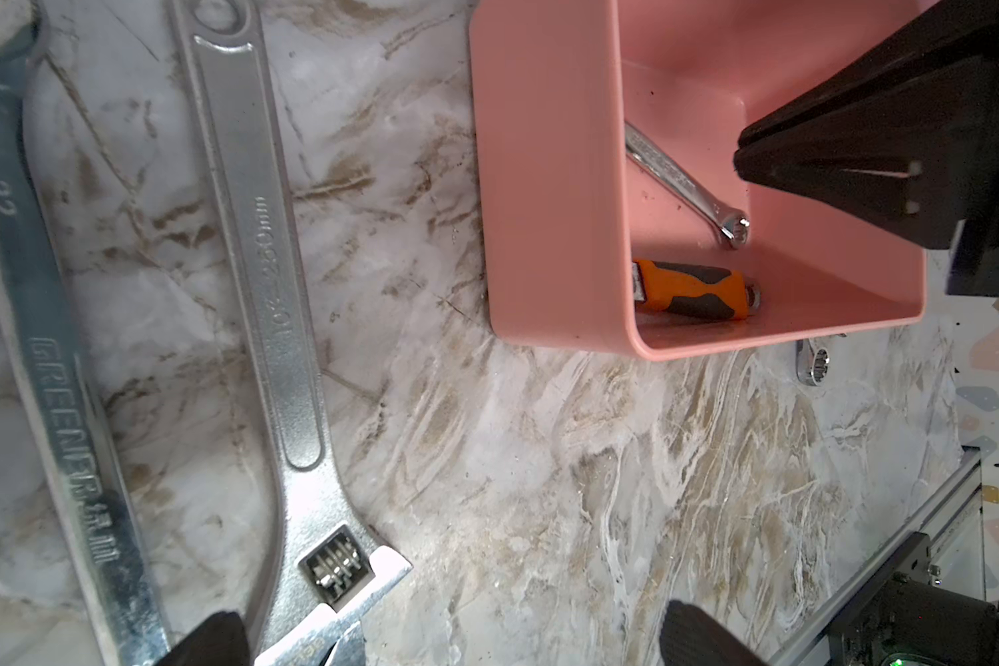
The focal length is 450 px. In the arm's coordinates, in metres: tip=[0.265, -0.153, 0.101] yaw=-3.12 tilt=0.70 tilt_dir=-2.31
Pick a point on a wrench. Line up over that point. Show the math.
Wrench: at (331, 567)
Spot straight below the gripper: (349, 529)
Error right in the image ~ -0.006 m
Error up in the image ~ -0.012 m
Image right, in the arm's axes = (cos(yaw), sin(yaw)) = (cos(-3.12), sin(-3.12)) = (-1.000, -0.022)
Image up, in the arm's axes = (-sin(yaw), cos(yaw)) = (0.022, -1.000)
Move = error right * image right + error up * image up = -0.006 * (-1.000, -0.022) + (-0.012) * (0.022, -1.000) = (0.006, 0.012) m
Target = tip + move = (0.265, -0.153) + (0.006, 0.012) = (0.271, -0.141) m
Length of the move = sqrt(0.006**2 + 0.012**2) = 0.013 m
Lined up already (within 0.02 m)? 0.013 < 0.02, so yes
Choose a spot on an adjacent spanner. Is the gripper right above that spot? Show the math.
Adjacent spanner: at (726, 218)
Spot straight below the gripper: (349, 529)
Error right in the image ~ 0.235 m
Error up in the image ~ 0.144 m
Image right, in the arm's axes = (cos(yaw), sin(yaw)) = (cos(-3.12), sin(-3.12)) = (-1.000, -0.022)
Image up, in the arm's axes = (-sin(yaw), cos(yaw)) = (0.022, -1.000)
Move = error right * image right + error up * image up = 0.235 * (-1.000, -0.022) + 0.144 * (0.022, -1.000) = (-0.232, -0.149) m
Target = tip + move = (0.265, -0.153) + (-0.232, -0.149) = (0.033, -0.302) m
Length of the move = sqrt((-0.232)**2 + (-0.149)**2) = 0.276 m
Lined up (within 0.02 m)? 0.276 >= 0.02, so no
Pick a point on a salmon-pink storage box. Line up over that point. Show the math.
Salmon-pink storage box: at (686, 46)
Spot straight below the gripper: (349, 529)
Error right in the image ~ 0.168 m
Error up in the image ~ 0.210 m
Image right, in the arm's axes = (cos(yaw), sin(yaw)) = (cos(-3.12), sin(-3.12)) = (-1.000, -0.022)
Image up, in the arm's axes = (-sin(yaw), cos(yaw)) = (0.022, -1.000)
Move = error right * image right + error up * image up = 0.168 * (-1.000, -0.022) + 0.210 * (0.022, -1.000) = (-0.163, -0.214) m
Target = tip + move = (0.265, -0.153) + (-0.163, -0.214) = (0.102, -0.367) m
Length of the move = sqrt((-0.163)**2 + (-0.214)**2) = 0.269 m
Lined up already (within 0.02 m)? 0.269 >= 0.02, so no
